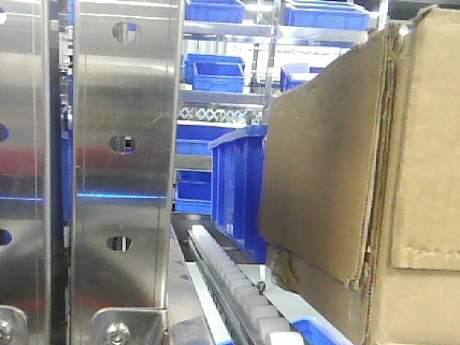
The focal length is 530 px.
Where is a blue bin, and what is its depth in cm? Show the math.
Position in the image: (238, 151)
Edges: (237, 243), (238, 129)
Size in the image = √((238 − 237)² + (243 − 129)²) = 114 px
Real size ≈ 18.1 cm
Distance = focal length × real size / size in the image = 530 × 18.1 / 114 = 84.1 cm
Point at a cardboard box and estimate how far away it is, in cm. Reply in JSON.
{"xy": [388, 201], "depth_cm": 30.0}
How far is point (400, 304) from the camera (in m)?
0.305
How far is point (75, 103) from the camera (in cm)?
24.2
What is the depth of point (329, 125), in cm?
38.5
